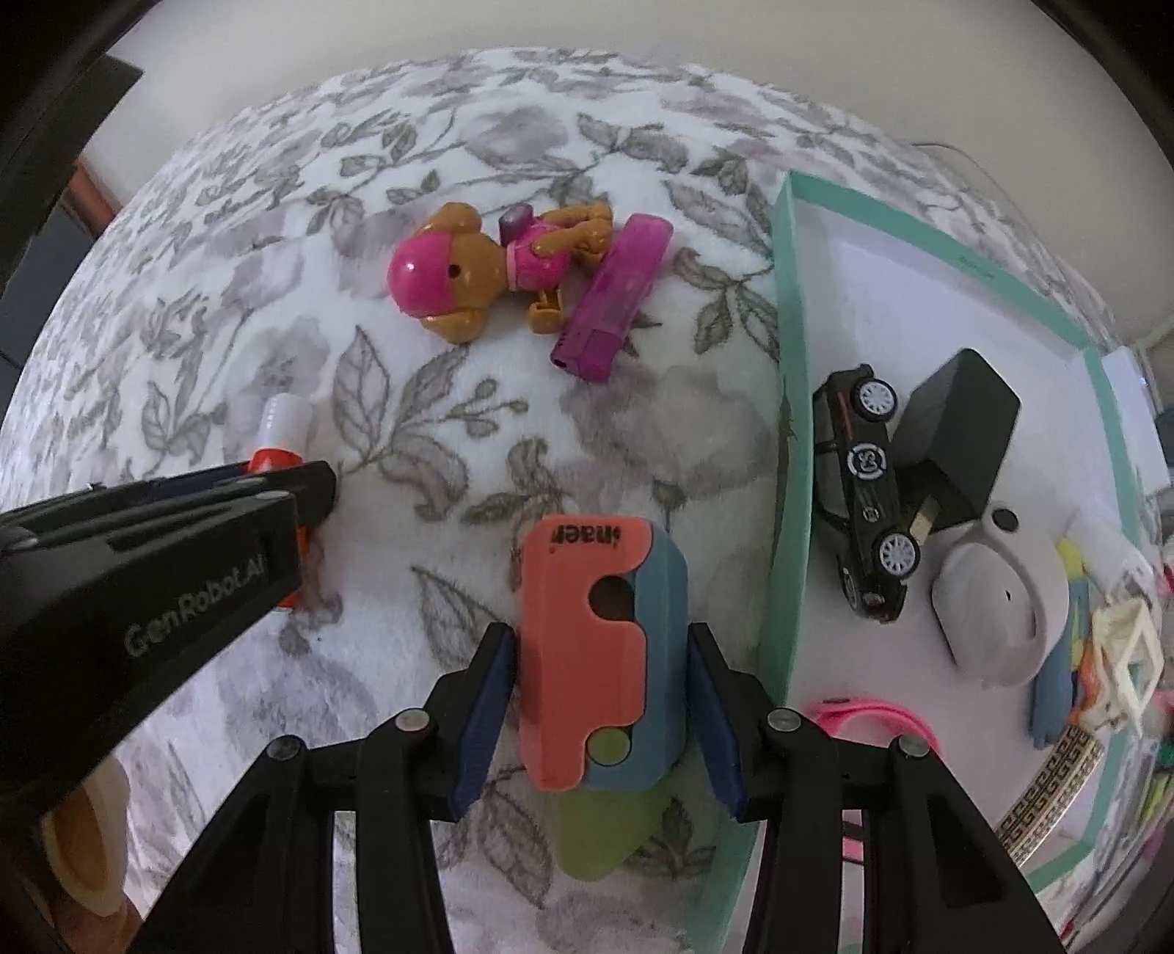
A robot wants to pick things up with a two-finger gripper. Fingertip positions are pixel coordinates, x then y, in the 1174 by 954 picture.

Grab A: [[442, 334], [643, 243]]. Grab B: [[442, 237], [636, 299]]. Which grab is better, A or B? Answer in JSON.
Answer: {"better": "B", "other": "too_narrow"}

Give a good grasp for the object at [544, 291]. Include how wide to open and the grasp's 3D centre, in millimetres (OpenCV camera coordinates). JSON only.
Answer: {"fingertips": [[481, 360], [574, 203]], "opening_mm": 86, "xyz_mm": [-22, -89, 144]}

